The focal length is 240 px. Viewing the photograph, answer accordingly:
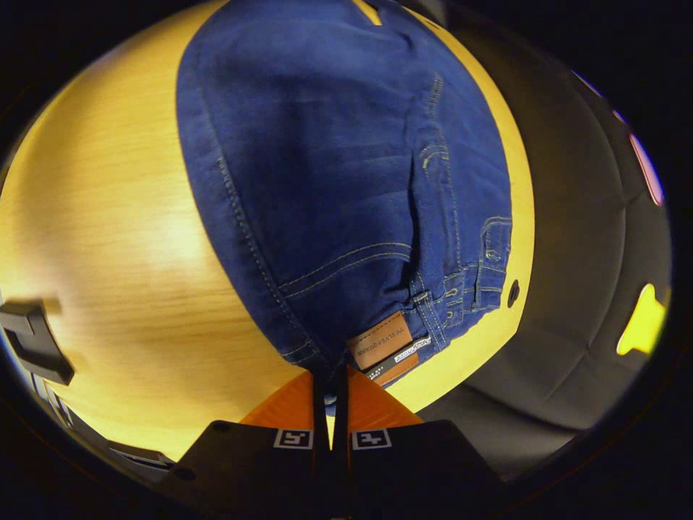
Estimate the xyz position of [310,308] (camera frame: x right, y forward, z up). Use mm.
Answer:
(-19, 120, -29)

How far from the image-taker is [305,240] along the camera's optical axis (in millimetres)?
115

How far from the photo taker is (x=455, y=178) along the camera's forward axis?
174mm

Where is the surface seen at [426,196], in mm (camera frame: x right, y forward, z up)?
(57, 151, 51)

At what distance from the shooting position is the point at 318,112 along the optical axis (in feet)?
0.340

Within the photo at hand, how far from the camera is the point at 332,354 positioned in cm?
13.0

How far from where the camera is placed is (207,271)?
0.095m

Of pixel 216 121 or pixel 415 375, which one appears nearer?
pixel 216 121

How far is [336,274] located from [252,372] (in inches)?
3.27

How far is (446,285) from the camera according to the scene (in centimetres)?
17.2

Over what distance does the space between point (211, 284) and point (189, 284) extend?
0.45 inches

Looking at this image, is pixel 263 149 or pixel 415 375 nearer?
pixel 263 149

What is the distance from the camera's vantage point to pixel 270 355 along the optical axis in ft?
0.387

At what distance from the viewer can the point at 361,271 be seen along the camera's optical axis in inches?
5.26

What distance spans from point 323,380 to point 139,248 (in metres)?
0.126

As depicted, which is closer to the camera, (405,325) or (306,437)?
(306,437)

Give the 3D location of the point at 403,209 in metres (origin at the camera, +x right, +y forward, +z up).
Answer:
(0.038, 0.144, 0.037)

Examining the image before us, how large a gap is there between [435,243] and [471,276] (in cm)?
8.2

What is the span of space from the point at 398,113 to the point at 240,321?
18.5cm

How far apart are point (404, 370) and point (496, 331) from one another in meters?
0.277

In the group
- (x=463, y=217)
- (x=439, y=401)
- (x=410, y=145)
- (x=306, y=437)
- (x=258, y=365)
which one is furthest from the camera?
(x=439, y=401)

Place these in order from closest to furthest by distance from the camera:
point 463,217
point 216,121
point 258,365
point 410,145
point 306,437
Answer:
point 306,437, point 216,121, point 258,365, point 410,145, point 463,217

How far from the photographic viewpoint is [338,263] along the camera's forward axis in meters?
0.125
